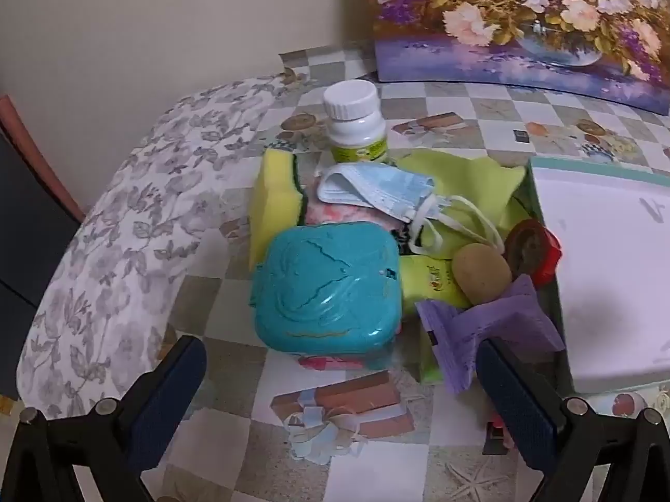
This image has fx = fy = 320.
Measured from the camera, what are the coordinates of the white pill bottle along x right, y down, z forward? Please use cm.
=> 1.6, -10.4, 27.5
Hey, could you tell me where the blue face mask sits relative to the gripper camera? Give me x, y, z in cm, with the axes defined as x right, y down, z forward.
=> 4.2, -3.7, 21.8
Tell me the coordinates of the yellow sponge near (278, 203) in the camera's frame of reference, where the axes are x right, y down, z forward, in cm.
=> -4.1, -3.0, 21.4
